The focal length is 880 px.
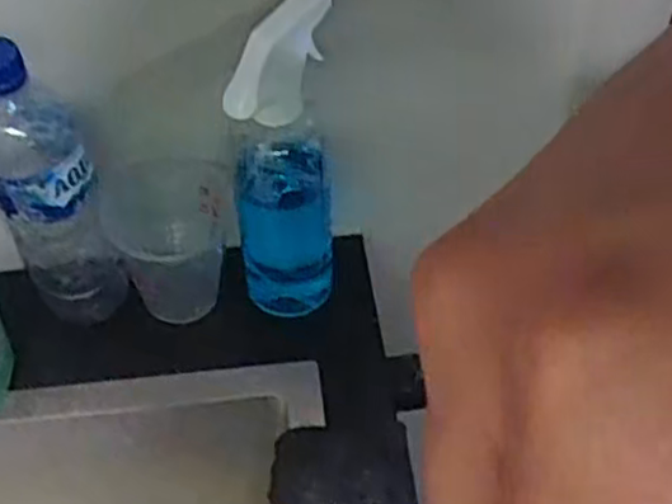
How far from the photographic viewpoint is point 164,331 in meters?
0.644

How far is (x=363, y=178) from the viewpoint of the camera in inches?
25.23

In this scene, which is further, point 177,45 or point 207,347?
point 207,347

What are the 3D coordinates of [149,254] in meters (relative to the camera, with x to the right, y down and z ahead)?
(-0.131, 0.002, 0.619)

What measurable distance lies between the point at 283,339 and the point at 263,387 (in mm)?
57

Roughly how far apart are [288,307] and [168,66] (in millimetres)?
194

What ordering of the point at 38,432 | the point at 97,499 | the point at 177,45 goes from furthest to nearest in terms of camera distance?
the point at 97,499 > the point at 38,432 > the point at 177,45

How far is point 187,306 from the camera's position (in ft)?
2.100

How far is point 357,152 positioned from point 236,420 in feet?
0.680

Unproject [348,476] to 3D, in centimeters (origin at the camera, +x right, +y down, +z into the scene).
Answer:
(0.8, 14.4, 56.5)

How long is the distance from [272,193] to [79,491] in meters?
0.307

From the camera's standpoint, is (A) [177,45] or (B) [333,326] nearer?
(A) [177,45]

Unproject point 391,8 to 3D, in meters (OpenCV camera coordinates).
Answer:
(0.032, -0.142, 0.517)

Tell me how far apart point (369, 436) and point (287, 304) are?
0.117m

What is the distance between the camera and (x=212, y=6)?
530mm

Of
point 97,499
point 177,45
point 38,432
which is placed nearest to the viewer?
point 177,45

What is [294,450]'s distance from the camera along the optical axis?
0.577 meters

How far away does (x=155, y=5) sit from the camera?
0.530 m

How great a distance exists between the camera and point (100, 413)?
596 mm

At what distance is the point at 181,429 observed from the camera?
24.67 inches

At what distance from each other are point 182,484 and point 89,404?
13.9 centimetres

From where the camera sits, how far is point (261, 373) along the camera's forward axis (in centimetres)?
61.1
